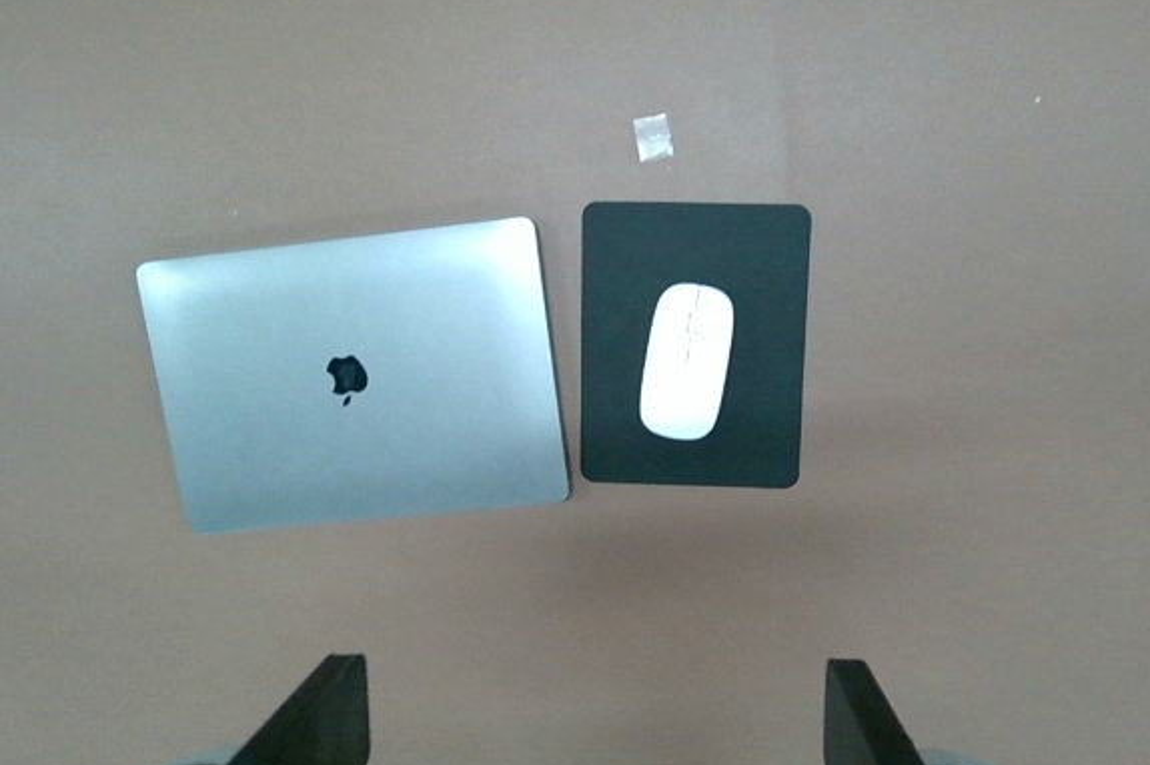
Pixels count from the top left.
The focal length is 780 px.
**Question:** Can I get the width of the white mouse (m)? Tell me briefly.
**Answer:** The white mouse: about 0.061 m.

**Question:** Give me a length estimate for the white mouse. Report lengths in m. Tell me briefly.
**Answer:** Maybe 0.114 m.

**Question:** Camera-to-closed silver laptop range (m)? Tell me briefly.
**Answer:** Around 0.572 m.

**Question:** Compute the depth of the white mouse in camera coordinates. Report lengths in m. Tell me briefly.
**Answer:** The depth is 0.566 m.

